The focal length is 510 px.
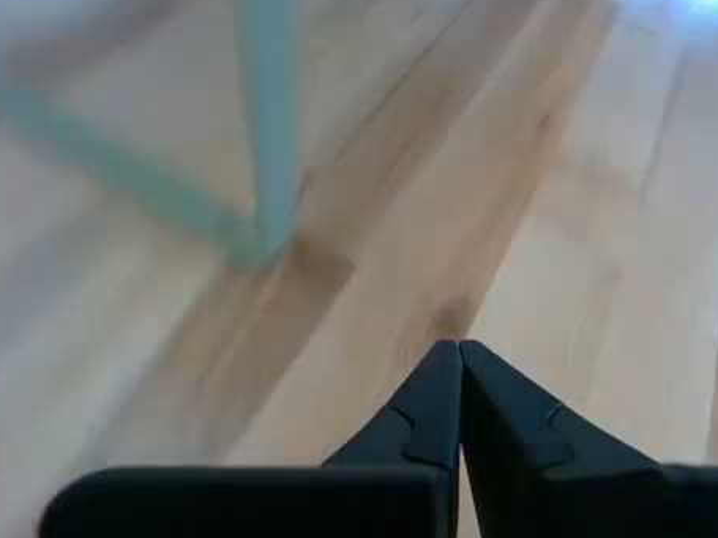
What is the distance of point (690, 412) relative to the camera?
19.1 cm

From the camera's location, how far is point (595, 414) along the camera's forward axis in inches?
7.26

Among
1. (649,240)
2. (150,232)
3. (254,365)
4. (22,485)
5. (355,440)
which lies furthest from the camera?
(649,240)

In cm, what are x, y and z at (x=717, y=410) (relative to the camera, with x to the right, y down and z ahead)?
(14.7, 5.8, 19.3)

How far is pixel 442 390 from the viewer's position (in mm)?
79

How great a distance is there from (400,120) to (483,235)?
7.7 centimetres

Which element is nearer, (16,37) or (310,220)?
(310,220)

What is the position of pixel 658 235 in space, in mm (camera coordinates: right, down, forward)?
(152, -17, 245)

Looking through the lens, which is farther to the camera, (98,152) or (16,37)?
(16,37)

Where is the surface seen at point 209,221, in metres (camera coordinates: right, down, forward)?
(-0.057, -0.018, 0.206)

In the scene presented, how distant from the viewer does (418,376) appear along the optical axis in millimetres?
85

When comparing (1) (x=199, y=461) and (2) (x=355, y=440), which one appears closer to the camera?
(2) (x=355, y=440)

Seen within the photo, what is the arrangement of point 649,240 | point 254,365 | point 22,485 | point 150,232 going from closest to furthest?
point 22,485, point 254,365, point 150,232, point 649,240

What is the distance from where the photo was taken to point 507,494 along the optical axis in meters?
0.067

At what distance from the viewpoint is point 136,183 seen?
210mm

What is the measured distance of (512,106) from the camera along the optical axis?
28.3cm

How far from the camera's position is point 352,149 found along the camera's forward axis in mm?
242

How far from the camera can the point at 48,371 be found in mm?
165

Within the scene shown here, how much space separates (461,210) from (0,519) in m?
0.190

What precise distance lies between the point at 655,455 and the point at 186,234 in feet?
0.640

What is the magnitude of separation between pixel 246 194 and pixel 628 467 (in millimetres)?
187

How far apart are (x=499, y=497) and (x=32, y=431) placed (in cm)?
14.1

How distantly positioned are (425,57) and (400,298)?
0.544 ft
